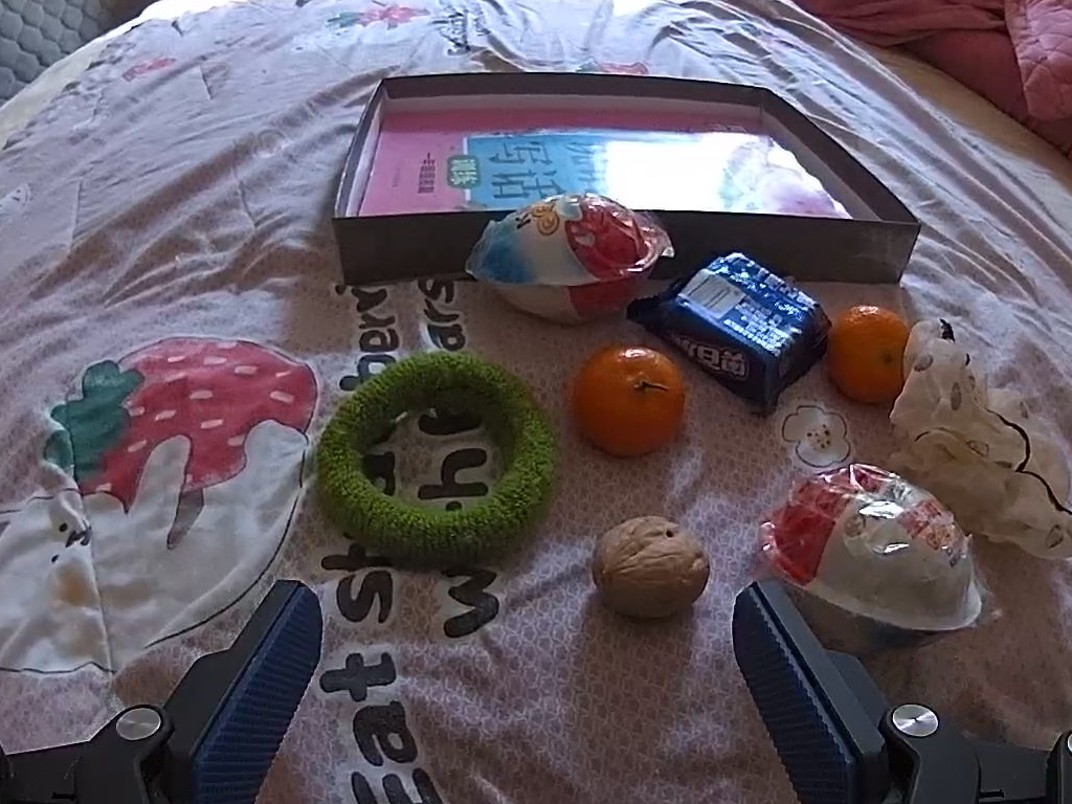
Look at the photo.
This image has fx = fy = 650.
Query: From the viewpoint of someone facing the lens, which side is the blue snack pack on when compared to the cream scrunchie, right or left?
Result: Right.
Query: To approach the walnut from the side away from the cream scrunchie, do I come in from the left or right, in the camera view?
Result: Left.
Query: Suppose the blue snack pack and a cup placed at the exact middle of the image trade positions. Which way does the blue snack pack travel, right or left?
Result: Left.
